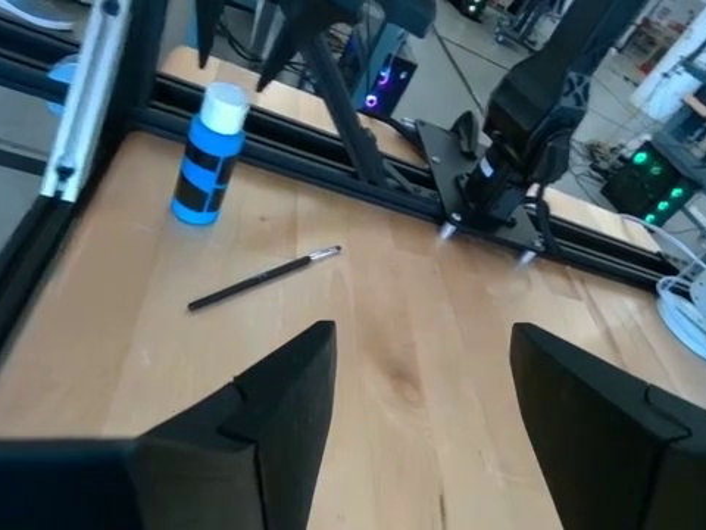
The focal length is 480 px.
Could you tell me the side and height adjustment to line the gripper up with the blue bottle?
11.8 centimeters to the left, 2.5 centimeters up.
If we only count the gripper's forward direction, how far is the blue bottle from the fingertips?
Around 21.4 centimeters.
